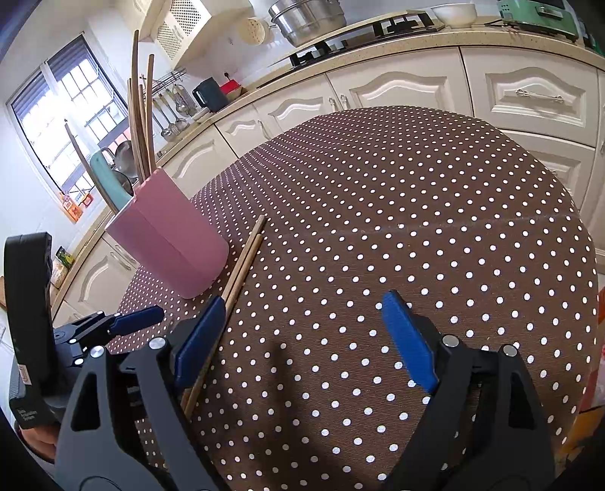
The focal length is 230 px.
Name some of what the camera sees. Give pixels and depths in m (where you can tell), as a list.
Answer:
- holder (170,242): 0.169 m
- chopsticks (245,257): 0.198 m
- steel pot (306,19)

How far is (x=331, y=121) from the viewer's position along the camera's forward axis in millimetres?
355

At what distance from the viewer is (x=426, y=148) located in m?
0.190

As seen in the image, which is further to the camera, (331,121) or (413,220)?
(331,121)

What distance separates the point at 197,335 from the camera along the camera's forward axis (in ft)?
0.259

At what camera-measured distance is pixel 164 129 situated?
137.4 centimetres

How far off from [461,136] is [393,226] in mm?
136

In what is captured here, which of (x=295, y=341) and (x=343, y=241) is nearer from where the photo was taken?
(x=295, y=341)

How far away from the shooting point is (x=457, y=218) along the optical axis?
0.128 m

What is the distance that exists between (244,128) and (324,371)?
112.8 centimetres

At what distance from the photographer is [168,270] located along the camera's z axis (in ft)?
0.584

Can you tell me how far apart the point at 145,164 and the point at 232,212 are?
12.8cm

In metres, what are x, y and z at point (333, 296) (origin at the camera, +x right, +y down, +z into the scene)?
(0.019, 0.038, 0.137)

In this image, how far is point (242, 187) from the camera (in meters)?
0.326

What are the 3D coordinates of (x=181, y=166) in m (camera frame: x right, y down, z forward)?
(-0.633, -0.351, 1.061)

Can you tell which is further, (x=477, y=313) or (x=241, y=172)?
(x=241, y=172)

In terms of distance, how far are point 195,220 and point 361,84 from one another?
613 millimetres

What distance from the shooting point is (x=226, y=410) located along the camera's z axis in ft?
0.357
